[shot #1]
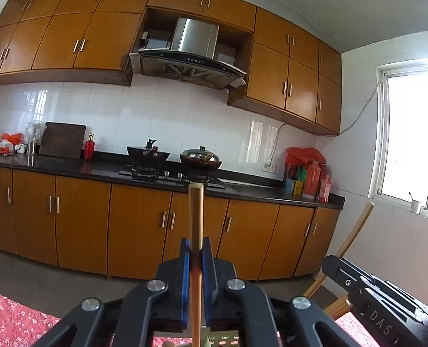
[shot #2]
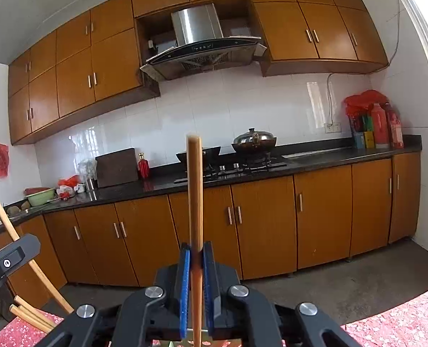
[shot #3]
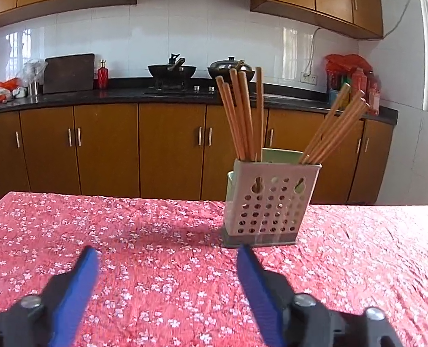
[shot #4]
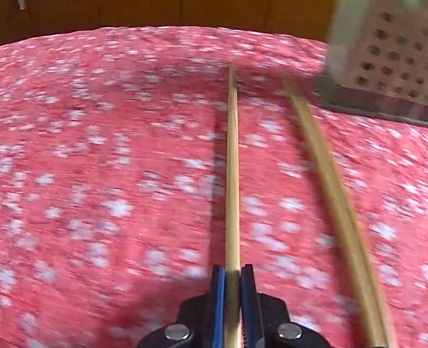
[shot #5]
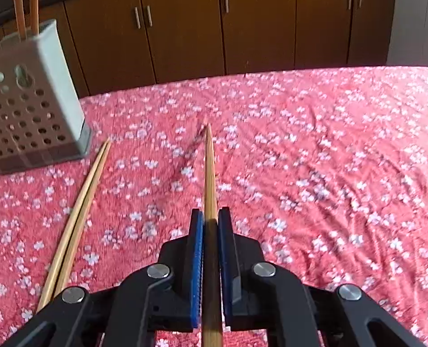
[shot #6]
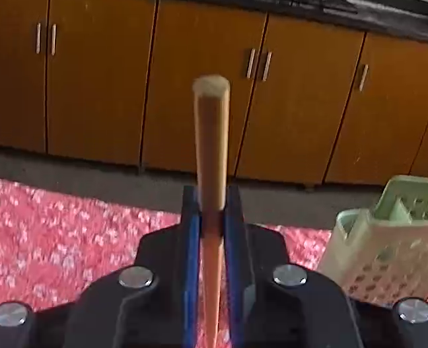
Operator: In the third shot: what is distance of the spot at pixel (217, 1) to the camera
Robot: 1.72 m.
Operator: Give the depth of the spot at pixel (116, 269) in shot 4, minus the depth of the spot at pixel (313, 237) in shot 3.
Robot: -0.32 m.
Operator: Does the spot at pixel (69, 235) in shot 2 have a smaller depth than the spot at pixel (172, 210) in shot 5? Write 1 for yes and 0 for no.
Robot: 0
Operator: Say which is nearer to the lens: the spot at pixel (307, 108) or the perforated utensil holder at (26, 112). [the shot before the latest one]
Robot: The perforated utensil holder at (26, 112).
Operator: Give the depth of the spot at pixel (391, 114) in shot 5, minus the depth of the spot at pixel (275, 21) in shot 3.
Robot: -1.54 m.
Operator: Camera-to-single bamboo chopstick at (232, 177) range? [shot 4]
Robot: 0.16 m.
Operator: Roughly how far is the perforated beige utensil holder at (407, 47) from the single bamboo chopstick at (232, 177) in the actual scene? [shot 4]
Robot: 0.17 m.
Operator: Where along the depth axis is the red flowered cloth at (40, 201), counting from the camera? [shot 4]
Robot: 0.15 m.
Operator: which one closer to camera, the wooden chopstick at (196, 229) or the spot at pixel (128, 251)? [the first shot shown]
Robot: The wooden chopstick at (196, 229).
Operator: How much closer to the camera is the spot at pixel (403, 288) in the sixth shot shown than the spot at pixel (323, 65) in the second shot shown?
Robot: 1.10 m.
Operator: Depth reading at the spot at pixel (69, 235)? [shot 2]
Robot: 1.42 m.
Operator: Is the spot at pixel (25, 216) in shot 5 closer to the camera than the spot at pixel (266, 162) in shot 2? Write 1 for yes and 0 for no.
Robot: 1
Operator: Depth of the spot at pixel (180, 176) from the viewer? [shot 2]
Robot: 1.58 m.
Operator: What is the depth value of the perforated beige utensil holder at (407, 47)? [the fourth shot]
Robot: 0.17 m.
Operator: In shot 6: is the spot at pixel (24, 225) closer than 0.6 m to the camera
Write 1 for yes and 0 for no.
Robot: 1
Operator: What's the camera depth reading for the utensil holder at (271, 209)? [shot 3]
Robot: 0.38 m.
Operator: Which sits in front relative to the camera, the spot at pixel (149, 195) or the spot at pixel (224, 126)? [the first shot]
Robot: The spot at pixel (149, 195).
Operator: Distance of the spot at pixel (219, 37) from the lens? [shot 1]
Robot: 1.69 m.
